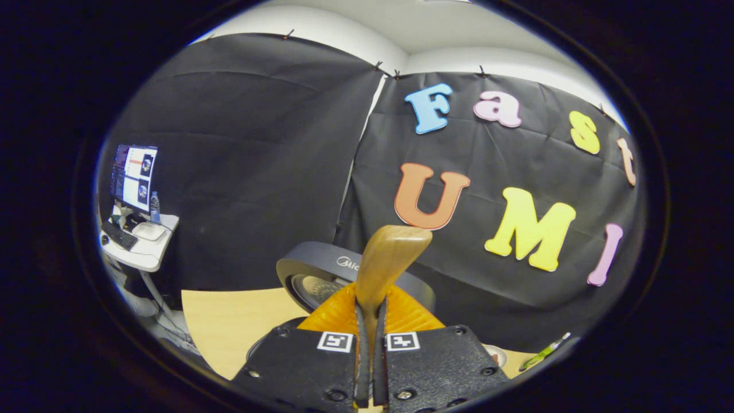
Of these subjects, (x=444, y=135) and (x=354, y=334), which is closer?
(x=354, y=334)

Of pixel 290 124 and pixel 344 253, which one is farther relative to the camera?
pixel 290 124

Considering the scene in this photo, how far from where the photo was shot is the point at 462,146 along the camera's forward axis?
2.291ft

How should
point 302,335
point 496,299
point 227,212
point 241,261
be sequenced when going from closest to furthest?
point 302,335 → point 496,299 → point 227,212 → point 241,261

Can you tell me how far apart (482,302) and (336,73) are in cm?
150.5

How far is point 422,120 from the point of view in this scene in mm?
789

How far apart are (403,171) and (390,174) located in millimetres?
71

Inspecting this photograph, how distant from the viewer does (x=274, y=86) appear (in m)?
0.75

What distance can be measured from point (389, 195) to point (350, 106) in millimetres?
625

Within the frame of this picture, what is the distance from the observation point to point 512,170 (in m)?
0.56

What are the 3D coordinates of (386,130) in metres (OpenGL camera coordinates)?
(0.105, 0.497, -0.929)

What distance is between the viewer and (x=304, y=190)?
0.85 metres

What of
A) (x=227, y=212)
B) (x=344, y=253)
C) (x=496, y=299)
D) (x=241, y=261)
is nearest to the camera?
(x=344, y=253)

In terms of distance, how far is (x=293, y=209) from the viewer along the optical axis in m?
0.87

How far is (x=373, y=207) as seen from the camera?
89.8cm

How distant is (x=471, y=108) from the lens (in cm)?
66.3

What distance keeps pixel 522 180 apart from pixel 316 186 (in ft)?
3.09

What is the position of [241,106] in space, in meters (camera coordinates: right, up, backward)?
(-0.712, 0.662, -0.687)

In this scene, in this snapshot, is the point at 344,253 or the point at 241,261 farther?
the point at 241,261

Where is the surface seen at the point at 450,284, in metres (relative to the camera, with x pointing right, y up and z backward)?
(0.339, -0.349, -0.637)

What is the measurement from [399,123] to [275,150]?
701mm

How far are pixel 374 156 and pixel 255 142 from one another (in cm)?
68.2

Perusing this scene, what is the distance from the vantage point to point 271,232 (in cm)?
90.3
